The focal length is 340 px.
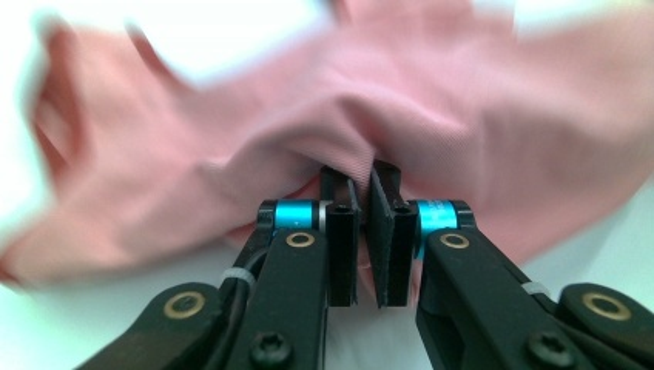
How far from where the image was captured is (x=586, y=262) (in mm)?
145

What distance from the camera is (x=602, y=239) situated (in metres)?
0.150

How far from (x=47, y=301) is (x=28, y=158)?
3.11 inches

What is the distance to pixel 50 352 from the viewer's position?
0.114 metres

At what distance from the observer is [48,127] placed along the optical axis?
170 mm

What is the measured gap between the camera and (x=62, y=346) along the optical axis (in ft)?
0.377

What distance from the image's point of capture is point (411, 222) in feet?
0.282

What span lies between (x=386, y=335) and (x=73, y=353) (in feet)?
0.360

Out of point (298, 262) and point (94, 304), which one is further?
point (94, 304)

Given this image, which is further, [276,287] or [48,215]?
[48,215]

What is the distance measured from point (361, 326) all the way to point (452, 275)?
0.232 ft

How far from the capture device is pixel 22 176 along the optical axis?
15.4 cm

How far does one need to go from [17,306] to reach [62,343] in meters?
0.024

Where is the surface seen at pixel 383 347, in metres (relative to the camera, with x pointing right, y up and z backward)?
(0.021, -0.060, -0.122)

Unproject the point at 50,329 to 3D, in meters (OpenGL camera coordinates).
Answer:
(-0.098, -0.052, -0.118)

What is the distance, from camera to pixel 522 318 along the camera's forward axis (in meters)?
0.053

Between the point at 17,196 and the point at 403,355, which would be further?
the point at 17,196
